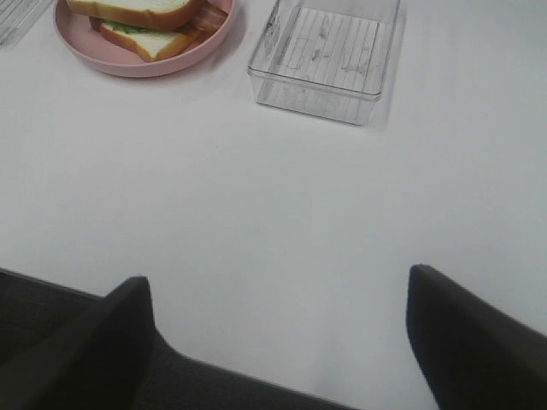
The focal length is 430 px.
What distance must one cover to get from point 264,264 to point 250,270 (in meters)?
0.013

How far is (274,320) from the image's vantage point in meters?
0.338

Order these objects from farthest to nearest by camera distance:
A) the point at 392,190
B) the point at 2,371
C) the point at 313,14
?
the point at 313,14 > the point at 392,190 > the point at 2,371

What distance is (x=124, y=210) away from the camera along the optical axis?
387mm

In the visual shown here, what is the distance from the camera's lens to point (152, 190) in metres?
0.398

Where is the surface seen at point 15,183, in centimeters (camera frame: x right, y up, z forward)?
(-23.9, 0.5, 40.0)

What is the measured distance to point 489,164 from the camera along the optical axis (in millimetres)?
420

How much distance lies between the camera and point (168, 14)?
0.458 metres

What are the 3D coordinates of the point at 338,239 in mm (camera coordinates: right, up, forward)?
(58, -45, 375)

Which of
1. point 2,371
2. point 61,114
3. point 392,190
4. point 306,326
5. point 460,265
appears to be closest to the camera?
point 2,371

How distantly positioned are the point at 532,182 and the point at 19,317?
466mm

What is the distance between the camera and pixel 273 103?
45.1cm

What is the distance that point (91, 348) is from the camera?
0.083m

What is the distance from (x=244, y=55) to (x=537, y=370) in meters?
0.469

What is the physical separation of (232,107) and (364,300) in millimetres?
237

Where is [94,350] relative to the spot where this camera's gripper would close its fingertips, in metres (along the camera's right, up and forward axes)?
(-0.035, 0.000, -0.036)

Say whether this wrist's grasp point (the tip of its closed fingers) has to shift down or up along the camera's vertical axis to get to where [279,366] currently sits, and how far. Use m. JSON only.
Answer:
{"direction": "down", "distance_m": 0.101}

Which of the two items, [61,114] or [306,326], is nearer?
[306,326]

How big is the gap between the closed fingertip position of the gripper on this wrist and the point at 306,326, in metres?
0.230

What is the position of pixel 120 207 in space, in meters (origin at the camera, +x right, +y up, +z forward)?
(-0.139, -0.017, 0.389)

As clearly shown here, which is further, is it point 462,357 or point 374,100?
point 374,100

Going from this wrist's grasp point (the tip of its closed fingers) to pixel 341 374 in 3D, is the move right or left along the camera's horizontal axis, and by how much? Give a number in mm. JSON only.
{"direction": "right", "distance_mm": 50}

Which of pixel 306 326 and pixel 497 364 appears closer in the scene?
pixel 497 364

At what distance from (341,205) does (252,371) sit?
162 mm

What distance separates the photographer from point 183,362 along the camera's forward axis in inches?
12.70

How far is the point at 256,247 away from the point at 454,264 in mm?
168

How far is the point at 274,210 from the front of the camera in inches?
15.33
